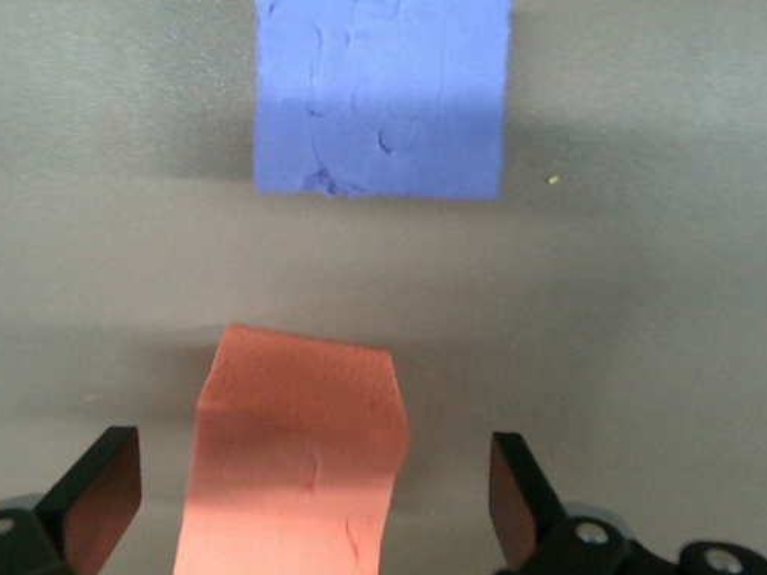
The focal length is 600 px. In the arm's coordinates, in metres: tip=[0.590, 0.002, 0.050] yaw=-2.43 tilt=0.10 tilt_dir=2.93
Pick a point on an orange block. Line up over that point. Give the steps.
Orange block: at (301, 400)
Where the gripper would land: (315, 463)
Gap right in the picture: about -0.004 m
Gap up in the picture: about 0.014 m
Picture right, in the arm's axes = (cos(yaw), sin(yaw)) = (cos(-2.43), sin(-2.43)) = (-0.757, -0.653)
Picture up, in the arm's axes = (-sin(yaw), cos(yaw)) = (0.653, -0.757)
Move = gap right * picture right + gap up * picture up = -0.004 * (-0.757, -0.653) + 0.014 * (0.653, -0.757) = (0.012, -0.008) m
Goal = tip + move = (0.590, 0.002) + (0.012, -0.008) = (0.602, -0.006) m
Length of the move = sqrt(0.012^2 + (-0.008)^2) = 0.014 m
Lined up before moving (within 0.02 m)? 0.014 < 0.02, so yes
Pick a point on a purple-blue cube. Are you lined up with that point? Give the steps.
Purple-blue cube: at (384, 68)
Where the gripper would land: (315, 463)
Gap right in the picture: about 0.020 m
Gap up in the picture: about 0.106 m
Picture right, in the arm's axes = (cos(yaw), sin(yaw)) = (cos(-2.43), sin(-2.43)) = (-0.757, -0.653)
Picture up, in the arm's axes = (-sin(yaw), cos(yaw)) = (0.653, -0.757)
Move = gap right * picture right + gap up * picture up = 0.020 * (-0.757, -0.653) + 0.106 * (0.653, -0.757) = (0.054, -0.093) m
Goal = tip + move = (0.590, 0.002) + (0.054, -0.093) = (0.644, -0.091) m
Length of the move = sqrt(0.054^2 + (-0.093)^2) = 0.108 m
Lined up (within 0.02 m)? 0.108 >= 0.02, so no
